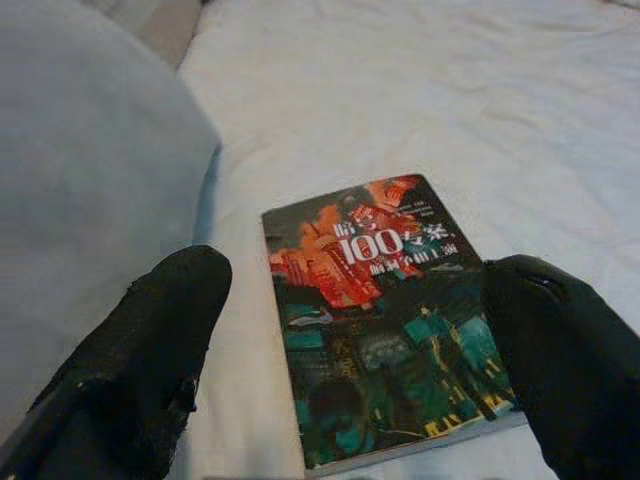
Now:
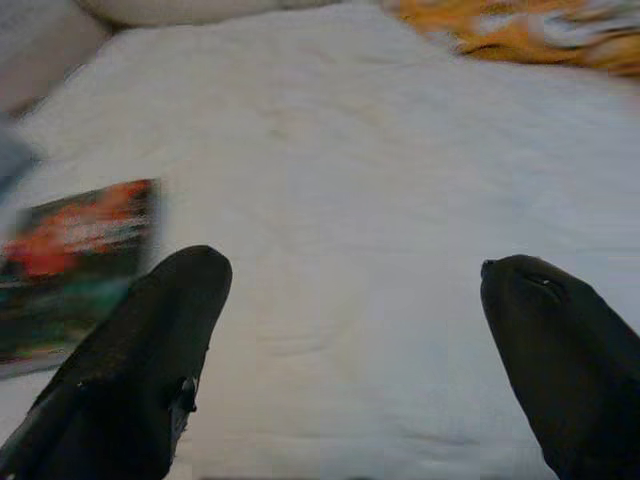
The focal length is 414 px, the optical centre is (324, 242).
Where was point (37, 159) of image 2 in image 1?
[221, 148]
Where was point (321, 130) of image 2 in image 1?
[556, 112]
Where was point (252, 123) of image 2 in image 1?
[459, 103]
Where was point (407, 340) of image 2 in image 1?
out of view
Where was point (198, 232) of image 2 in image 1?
[500, 243]
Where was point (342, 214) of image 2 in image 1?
out of view
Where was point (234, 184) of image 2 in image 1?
[498, 180]
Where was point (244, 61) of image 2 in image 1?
[387, 30]
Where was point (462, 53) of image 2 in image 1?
out of view
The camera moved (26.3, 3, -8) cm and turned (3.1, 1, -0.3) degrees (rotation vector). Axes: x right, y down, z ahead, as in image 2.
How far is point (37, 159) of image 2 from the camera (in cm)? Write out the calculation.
In image 1: (221, 148)
Lens distortion: small
Without the rotation = (221, 148) rotated by (-3.1, -1, 0.3) degrees = (215, 170)
Shift in x = 215 - 37 = 178 px
Pixels from centre = 215 - 324 = -109 px
Depth = (focal length * move right - pixels from centre * move ahead) / shift = (414 * 26.3 - (-109) * (-8)) / 178 = (10888.2 - 872) / 178 = 10016.2 / 178 = 56.3 cm
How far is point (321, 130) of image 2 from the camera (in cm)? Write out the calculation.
In image 1: (556, 112)
Lens distortion: small
Without the rotation = (556, 112) rotated by (-3.1, -1, 0.3) degrees = (544, 138)
Shift in x = 544 - 321 = 223 px
Pixels from centre = 544 - 324 = 220 px
Depth = (focal length * move right - pixels from centre * move ahead) / shift = (414 * 26.3 - 220 * (-8)) / 223 = (10888.2 - (-1760)) / 223 = 12648.2 / 223 = 56.7 cm
